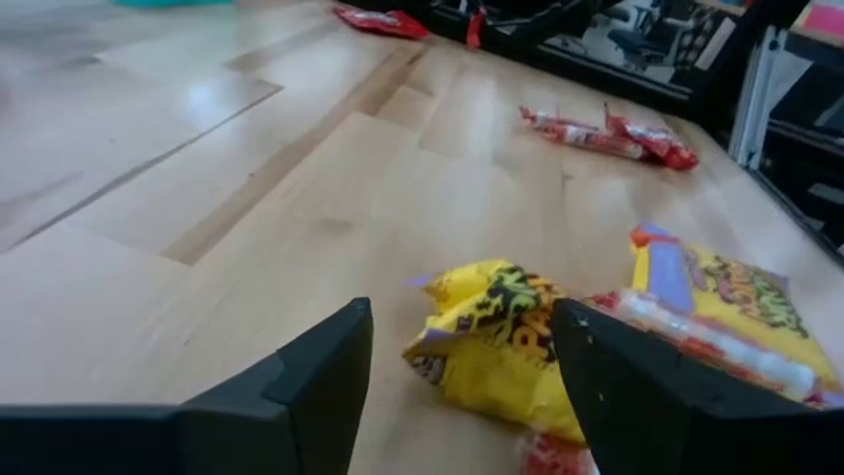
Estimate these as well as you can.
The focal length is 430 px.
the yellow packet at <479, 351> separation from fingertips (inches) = 0.5
